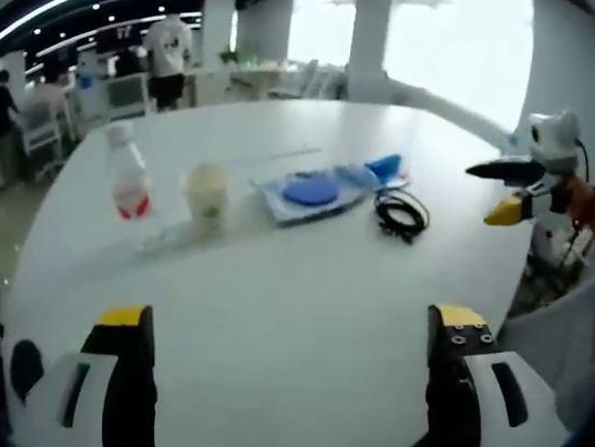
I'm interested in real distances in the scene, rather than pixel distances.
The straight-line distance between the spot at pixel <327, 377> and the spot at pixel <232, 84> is 3.393 m.
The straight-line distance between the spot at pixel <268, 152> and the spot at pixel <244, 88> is 3.014 m.
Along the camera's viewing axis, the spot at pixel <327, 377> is 0.192 m out.
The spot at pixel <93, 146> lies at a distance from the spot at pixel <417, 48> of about 2.965 m.
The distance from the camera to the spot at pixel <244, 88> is 2.906 m.
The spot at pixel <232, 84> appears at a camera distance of 2.739 m.
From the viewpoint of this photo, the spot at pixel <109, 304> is 0.203 m away.
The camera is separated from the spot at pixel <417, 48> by 1.838 m.
